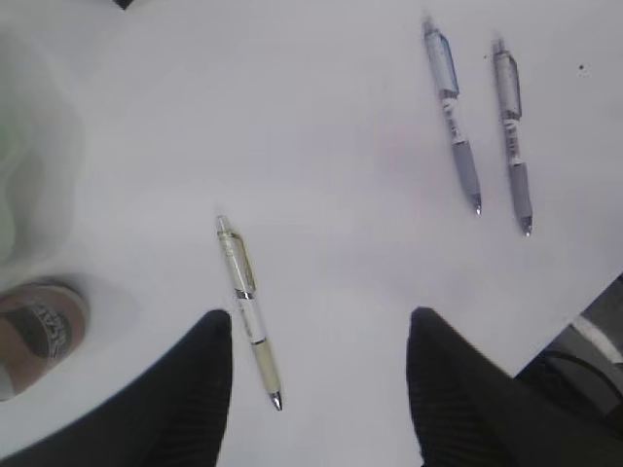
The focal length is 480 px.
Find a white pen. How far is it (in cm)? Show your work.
Position in the image: (507, 77)
Opposite edges: (502, 38), (525, 236)
Span in pixels = sqrt((525 - 502)**2 + (236 - 38)**2) = 199 px
Actual span ~ 14.8 cm
Depth = focal length * actual span / span in pixels = 480 * 14.8 / 199 = 35.7 cm
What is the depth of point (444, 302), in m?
0.364
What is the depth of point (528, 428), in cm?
7.0
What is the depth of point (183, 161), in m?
0.342
